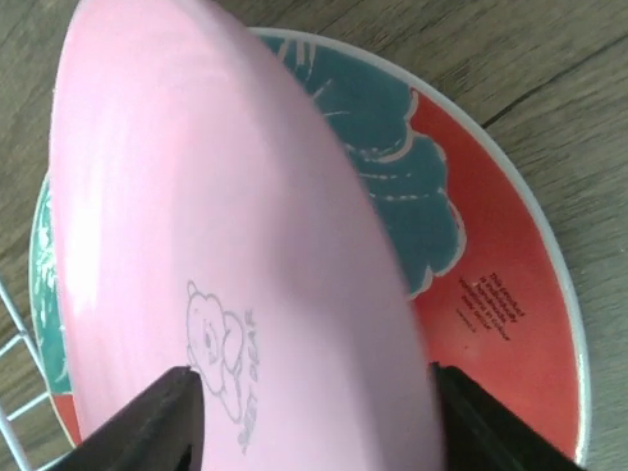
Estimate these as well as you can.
From the lens, point (493,424) is about 7.6 cm away.
The distance from the camera to point (271,18) is 17.6 cm.
Ranking point (37,122) and point (384,45) by depth, the farther comes out as point (37,122).
In this image, the depth of point (472,291) is roughly 14.7 cm.
Between point (37,122) and point (493,424), the distance is 24.1 cm.
